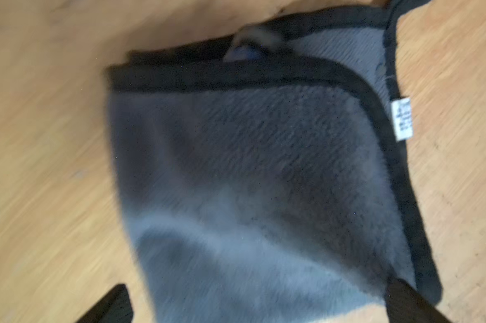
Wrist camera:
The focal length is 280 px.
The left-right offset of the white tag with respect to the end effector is 8cm right.
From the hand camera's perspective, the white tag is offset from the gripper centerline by 3cm up.
